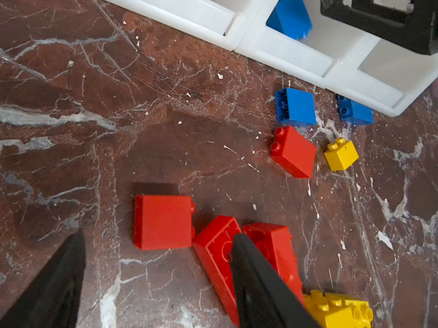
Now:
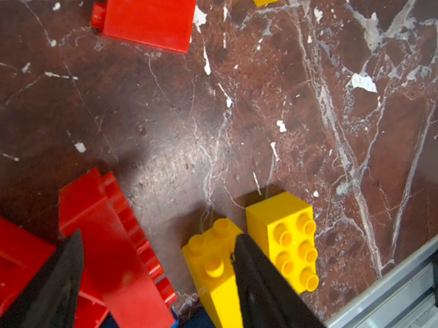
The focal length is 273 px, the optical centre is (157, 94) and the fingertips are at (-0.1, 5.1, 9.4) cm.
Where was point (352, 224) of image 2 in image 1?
out of view
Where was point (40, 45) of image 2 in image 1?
[249, 150]
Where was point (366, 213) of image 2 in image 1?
out of view
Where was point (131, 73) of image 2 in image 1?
[278, 179]
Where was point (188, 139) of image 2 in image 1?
[299, 228]
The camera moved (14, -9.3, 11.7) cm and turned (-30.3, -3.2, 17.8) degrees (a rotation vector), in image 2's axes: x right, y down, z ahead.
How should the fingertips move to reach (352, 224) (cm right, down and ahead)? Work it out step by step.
Same point in image 1: out of view, so can't triangulate
Estimated depth ≈ 19.7 cm
Right of the camera ≈ 14.1 cm
Down from the camera ≈ 8.8 cm
From the fingertips = (right, down, depth) − fingertips = (14.1, 8.8, 19.7) − (-0.1, 5.1, 9.4) = (14.2, 3.7, 10.3) cm
Between the fingers? no
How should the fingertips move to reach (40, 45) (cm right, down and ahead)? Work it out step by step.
Same point in image 1: (249, 150)
Lens distortion: small
Corrected for the turn = (249, 150) rotated by (30.3, 3.2, -17.8) degrees = (263, -34)
Parallax in x = 263 − 40 = 223 px
Pixels from centre = 263 − 157 = 106 px
Depth = (focal length × move right − pixels from centre × move ahead) / parallax = (273 × 14 − 106 × 11.7) / 223 = (3822 − 1240.2) / 223 = 2581.8 / 223 = 11.6 cm
Right of the camera ≈ -5.0 cm
Down from the camera ≈ -1.9 cm
From the fingertips = (right, down, depth) − fingertips = (-5.0, -1.9, 11.6) − (-0.1, 5.1, 9.4) = (-4.9, -7.0, 2.2) cm
Between the fingers? no
